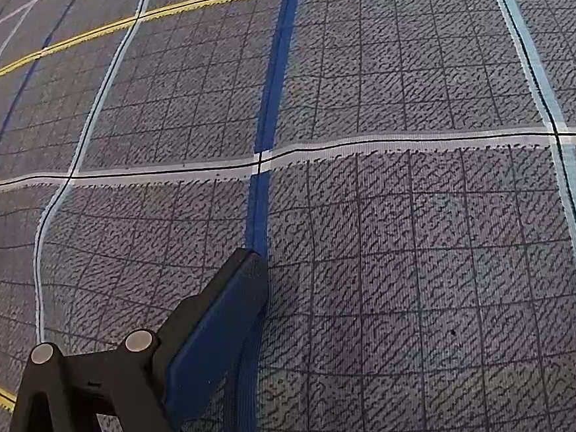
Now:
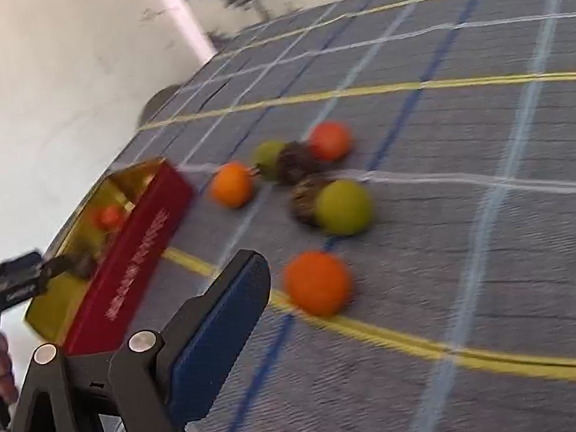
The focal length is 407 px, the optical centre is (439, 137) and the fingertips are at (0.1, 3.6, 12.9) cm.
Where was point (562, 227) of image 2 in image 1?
[108, 243]
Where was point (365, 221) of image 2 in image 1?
out of view
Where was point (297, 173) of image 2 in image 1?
out of view
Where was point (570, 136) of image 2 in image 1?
[147, 95]
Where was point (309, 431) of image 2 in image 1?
out of view
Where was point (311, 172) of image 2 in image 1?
out of view
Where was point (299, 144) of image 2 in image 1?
out of view
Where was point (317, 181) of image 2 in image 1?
out of view
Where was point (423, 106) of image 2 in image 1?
[34, 81]
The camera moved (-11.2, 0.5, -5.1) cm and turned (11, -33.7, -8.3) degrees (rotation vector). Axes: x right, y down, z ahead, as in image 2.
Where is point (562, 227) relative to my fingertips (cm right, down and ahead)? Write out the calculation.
Same point in image 1: (108, 243)
Lens distortion: too large to triangulate
Estimated depth ≈ 20.4 cm
Right of the camera ≈ 6.5 cm
Down from the camera ≈ 4.7 cm
From the fingertips = (right, down, depth) - fingertips = (6.5, 4.7, 20.4) - (0.1, 3.6, 12.9) = (6.4, 1.1, 7.5) cm
Is that point where the fingertips would close? no
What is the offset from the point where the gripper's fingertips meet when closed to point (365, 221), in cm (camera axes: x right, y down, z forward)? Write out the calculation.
Same point in image 1: out of view, so can't triangulate
Estimated depth ≈ 24.1 cm
Right of the camera ≈ -4.5 cm
Down from the camera ≈ 5.1 cm
From the fingertips = (right, down, depth) - fingertips = (-4.5, 5.1, 24.1) - (0.1, 3.6, 12.9) = (-4.6, 1.5, 11.2) cm
Is that point where the fingertips would close? no
